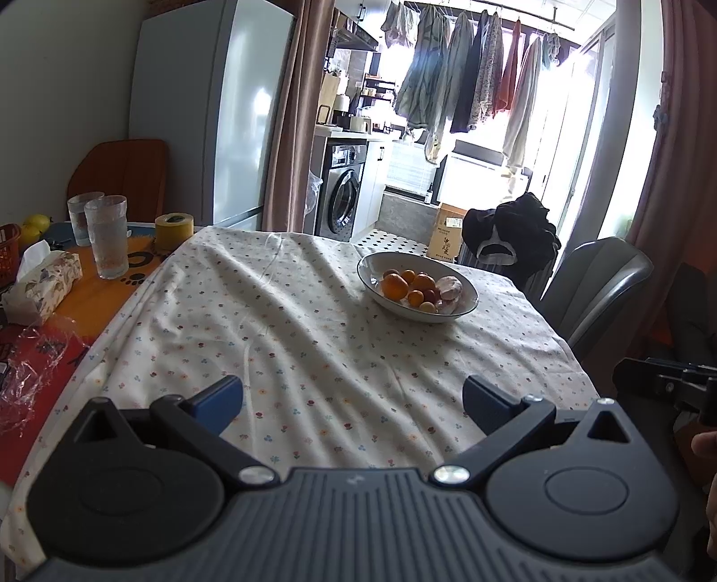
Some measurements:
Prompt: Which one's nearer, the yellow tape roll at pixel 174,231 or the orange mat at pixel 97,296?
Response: orange mat

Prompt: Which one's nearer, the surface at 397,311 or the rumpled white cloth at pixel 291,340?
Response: rumpled white cloth at pixel 291,340

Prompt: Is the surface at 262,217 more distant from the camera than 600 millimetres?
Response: Yes.

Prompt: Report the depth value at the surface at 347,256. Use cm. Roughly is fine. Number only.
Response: 64

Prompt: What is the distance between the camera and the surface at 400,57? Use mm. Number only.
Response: 2346

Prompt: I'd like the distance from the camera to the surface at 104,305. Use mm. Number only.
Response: 378

